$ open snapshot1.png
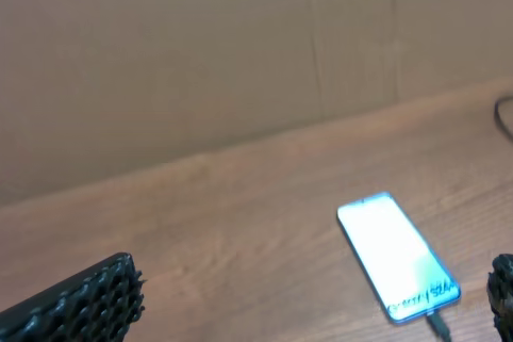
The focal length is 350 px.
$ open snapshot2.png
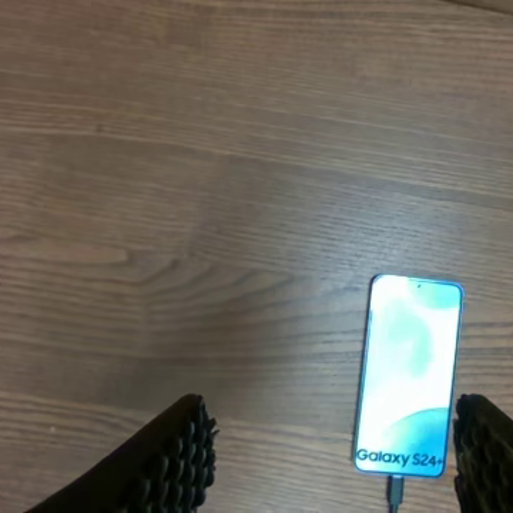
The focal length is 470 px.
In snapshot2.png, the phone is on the right.
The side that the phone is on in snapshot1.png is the right.
